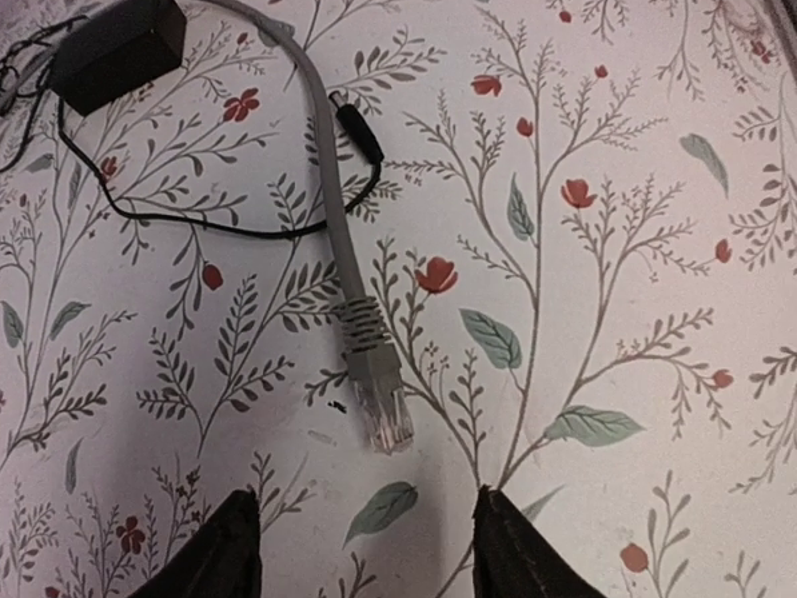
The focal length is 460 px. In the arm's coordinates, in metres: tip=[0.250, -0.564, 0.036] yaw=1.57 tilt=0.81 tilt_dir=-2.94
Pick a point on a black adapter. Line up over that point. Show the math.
Black adapter: at (119, 47)
Where the gripper would land: (390, 496)
Error right in the image: about -0.125 m
Error up in the image: about 0.189 m
Image right, in the arm's axes = (cos(yaw), sin(yaw)) = (cos(1.57), sin(1.57)) = (0.001, 1.000)
Image up, in the arm's axes = (-sin(yaw), cos(yaw)) = (-1.000, 0.001)
Move = error right * image right + error up * image up = -0.125 * (0.001, 1.000) + 0.189 * (-1.000, 0.001) = (-0.189, -0.125) m
Target = tip + move = (0.250, -0.564) + (-0.189, -0.125) = (0.061, -0.689) m
Length of the move = sqrt((-0.189)^2 + (-0.125)^2) = 0.227 m
Already lined up (within 0.02 m)? 0.227 >= 0.02, so no
